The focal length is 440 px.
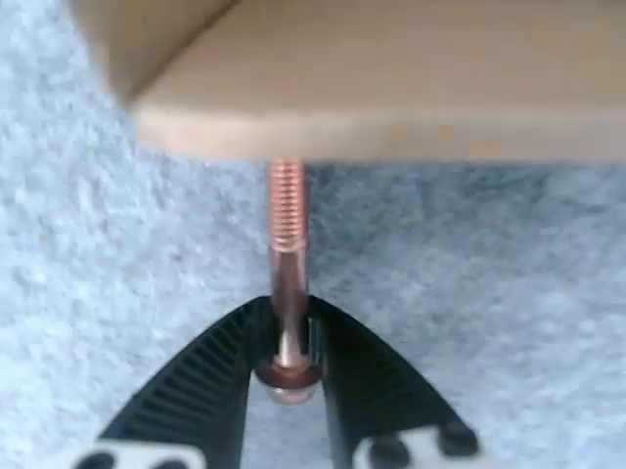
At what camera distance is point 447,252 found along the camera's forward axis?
0.13 meters

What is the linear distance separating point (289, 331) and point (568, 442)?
0.444 ft

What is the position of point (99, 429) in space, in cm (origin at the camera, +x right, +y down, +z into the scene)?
(-8.9, 8.2, 18.5)

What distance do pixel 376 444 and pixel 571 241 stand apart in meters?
0.09

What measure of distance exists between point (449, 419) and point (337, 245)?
58mm

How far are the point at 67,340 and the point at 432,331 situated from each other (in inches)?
4.98

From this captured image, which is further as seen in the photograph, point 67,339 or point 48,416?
point 48,416

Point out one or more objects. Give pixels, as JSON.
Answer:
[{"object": "cardboard box", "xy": [391, 78]}]

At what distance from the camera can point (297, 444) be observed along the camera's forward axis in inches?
7.25

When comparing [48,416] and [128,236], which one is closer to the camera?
[128,236]

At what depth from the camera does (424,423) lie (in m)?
0.08

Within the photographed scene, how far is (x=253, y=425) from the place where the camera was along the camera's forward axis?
0.18m

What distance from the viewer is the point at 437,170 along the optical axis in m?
0.11

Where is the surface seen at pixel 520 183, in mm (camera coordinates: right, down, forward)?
(54, -13, 115)

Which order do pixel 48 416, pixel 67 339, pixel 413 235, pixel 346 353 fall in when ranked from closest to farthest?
1. pixel 346 353
2. pixel 413 235
3. pixel 67 339
4. pixel 48 416

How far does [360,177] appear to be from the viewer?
0.12 meters

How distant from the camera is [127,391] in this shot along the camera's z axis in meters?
0.17

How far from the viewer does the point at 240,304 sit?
142 millimetres
